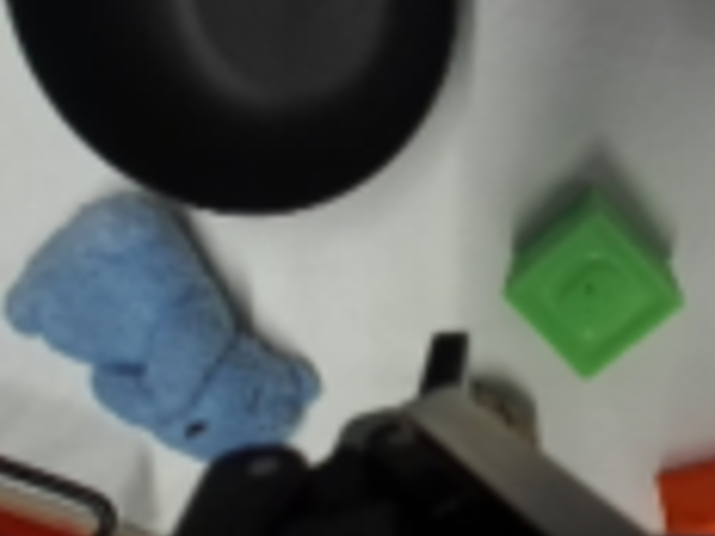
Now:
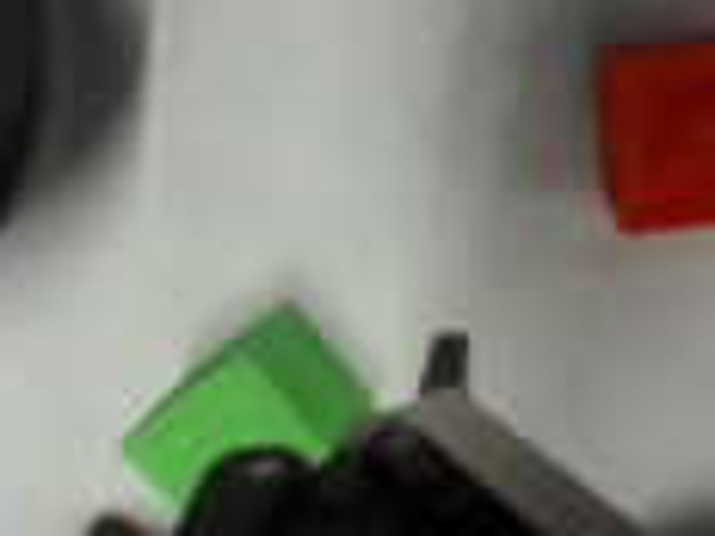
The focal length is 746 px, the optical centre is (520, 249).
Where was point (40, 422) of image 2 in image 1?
[400, 302]
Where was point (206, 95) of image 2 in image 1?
[523, 16]
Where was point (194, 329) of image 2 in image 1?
[519, 212]
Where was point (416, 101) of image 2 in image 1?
out of view
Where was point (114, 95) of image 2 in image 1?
[450, 26]
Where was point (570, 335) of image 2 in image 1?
out of view
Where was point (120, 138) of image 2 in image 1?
[456, 61]
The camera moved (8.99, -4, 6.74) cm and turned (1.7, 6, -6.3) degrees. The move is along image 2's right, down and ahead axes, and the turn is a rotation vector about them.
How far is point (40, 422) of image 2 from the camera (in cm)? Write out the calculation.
Match in image 1: (400, 302)
Lens distortion: small
Corrected for the turn = (400, 302) rotated by (-1.7, -6, 6.3) degrees = (311, 308)
Shift in x = 311 - 40 = 271 px
Pixels from centre = 311 - 520 = -209 px
Depth = (focal length * move right - pixels from centre * move ahead) / shift = (746 * 8.99 - (-209) * 6.74) / 271 = (6706.54 - (-1408.66)) / 271 = 8115.2 / 271 = 29.9 cm
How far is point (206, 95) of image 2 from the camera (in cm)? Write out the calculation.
Match in image 1: (523, 16)
Lens distortion: small
Corrected for the turn = (523, 16) rotated by (-1.7, -6, 6.3) degrees = (469, 37)
Shift in x = 469 - 206 = 263 px
Pixels from centre = 469 - 520 = -51 px
Depth = (focal length * move right - pixels from centre * move ahead) / shift = (746 * 8.99 - (-51) * 6.74) / 263 = (6706.54 - (-343.74)) / 263 = 7050.28 / 263 = 26.8 cm
